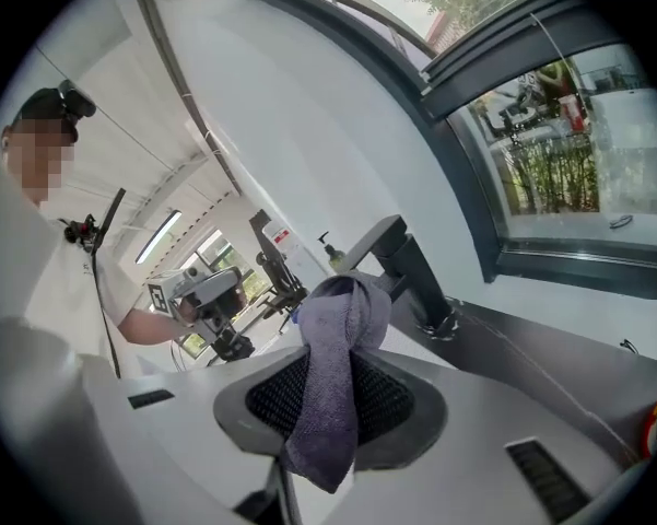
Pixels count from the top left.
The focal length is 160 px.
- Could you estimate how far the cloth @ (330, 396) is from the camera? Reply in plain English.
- I'd say 8.8 centimeters.
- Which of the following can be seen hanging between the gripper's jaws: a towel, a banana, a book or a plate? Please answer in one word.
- Towel
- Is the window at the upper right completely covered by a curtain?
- No, it is not.
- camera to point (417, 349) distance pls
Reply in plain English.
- Its depth is about 22.2 centimeters.
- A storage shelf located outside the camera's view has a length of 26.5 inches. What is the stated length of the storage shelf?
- The storage shelf is stated to be 26.5 inches long.
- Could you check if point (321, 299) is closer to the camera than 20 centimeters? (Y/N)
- Y
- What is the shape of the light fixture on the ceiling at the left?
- Long and straight, like a bar.
